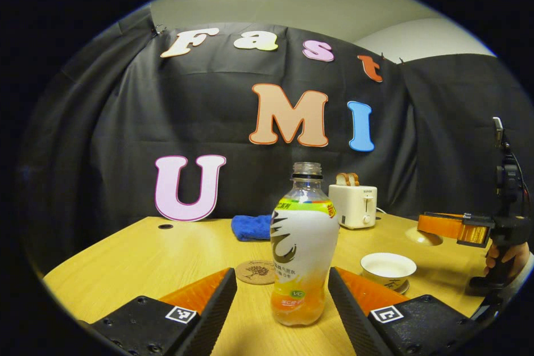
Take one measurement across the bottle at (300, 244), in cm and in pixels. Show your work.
Actual size ≈ 5.9 cm
Edges: (271, 244), (336, 244)
Size in pixels = 336 - 271 = 65 px
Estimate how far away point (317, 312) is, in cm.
17.3
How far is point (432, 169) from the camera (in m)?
0.686
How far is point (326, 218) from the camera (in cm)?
14.7
